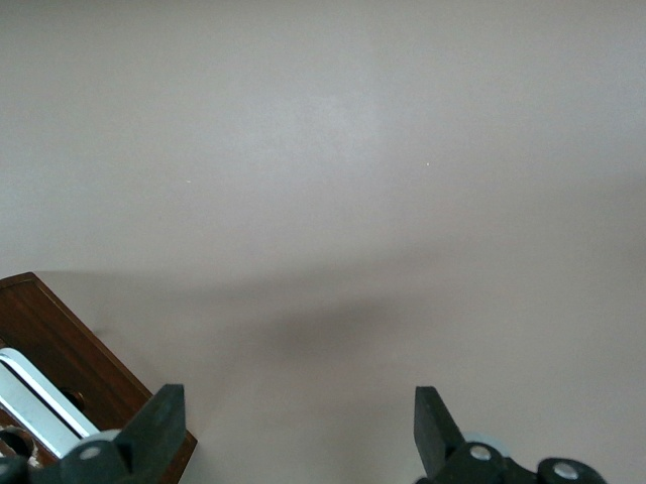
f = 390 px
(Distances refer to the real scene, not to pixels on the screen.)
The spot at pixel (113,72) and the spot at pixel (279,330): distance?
approximately 0.423 meters

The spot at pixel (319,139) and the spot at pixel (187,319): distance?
approximately 0.328 meters

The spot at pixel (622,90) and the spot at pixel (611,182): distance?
approximately 0.124 meters

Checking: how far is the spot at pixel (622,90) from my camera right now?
approximately 0.533 meters

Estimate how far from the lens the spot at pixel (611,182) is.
approximately 0.557 meters

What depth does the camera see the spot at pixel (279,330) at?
approximately 0.592 meters

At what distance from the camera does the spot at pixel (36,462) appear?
approximately 0.411 meters

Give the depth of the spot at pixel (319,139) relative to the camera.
approximately 0.538 meters

